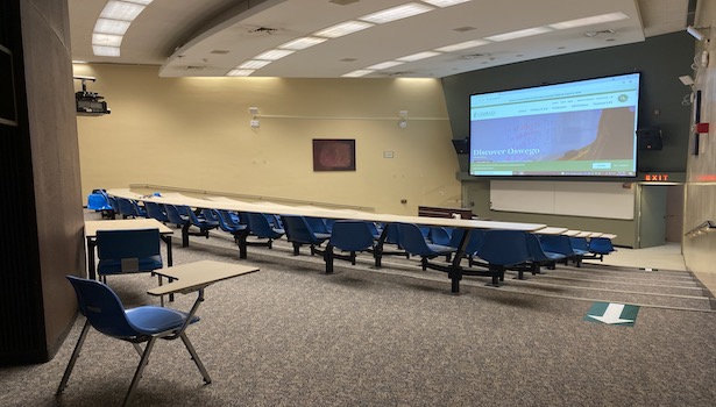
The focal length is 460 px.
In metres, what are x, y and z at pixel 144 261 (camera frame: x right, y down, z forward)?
(-2.01, 0.54, 4.33)

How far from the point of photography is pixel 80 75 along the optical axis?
1199cm

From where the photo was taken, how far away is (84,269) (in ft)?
14.9

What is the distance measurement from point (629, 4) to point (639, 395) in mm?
7092

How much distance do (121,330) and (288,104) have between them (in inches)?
479

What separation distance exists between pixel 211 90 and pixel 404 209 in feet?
23.0

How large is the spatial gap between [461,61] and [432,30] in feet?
11.2

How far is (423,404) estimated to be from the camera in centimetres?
247

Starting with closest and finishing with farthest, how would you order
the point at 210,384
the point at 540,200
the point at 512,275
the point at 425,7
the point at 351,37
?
the point at 210,384, the point at 512,275, the point at 425,7, the point at 351,37, the point at 540,200

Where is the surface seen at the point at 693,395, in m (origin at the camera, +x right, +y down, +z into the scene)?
(1.84, 1.06, 2.52)

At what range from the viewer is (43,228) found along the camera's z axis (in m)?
3.21

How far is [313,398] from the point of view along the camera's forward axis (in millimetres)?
2539

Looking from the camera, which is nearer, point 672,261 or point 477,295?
point 477,295

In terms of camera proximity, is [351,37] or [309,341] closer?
[309,341]

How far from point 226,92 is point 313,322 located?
1103cm

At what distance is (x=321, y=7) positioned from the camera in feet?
23.3

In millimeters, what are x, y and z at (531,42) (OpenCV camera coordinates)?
(3812, -3543, 10062)

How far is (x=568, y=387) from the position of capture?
264 centimetres

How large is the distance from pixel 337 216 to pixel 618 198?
29.0 feet

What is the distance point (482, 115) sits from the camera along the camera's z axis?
1366cm

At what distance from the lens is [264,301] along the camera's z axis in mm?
4445

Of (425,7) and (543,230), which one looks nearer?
(543,230)

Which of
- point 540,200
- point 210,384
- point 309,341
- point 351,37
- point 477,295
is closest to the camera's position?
point 210,384
